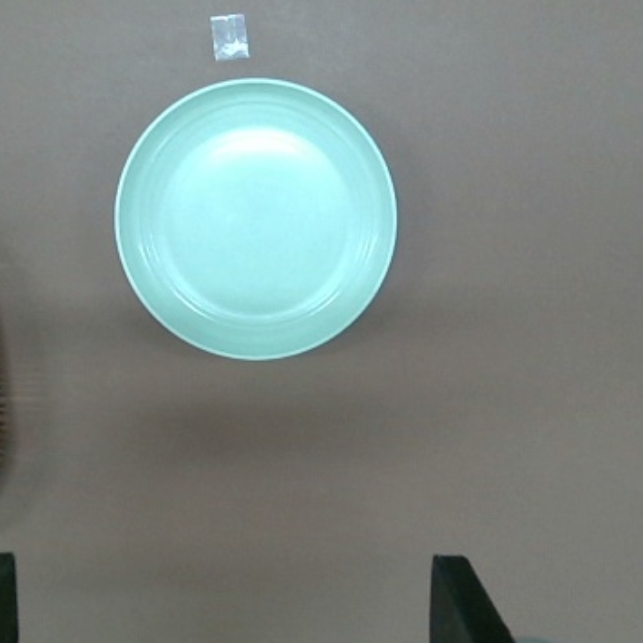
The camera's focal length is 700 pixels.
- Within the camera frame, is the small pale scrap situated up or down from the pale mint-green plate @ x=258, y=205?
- Up.
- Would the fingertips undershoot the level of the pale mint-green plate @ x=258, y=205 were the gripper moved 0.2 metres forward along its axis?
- Yes.
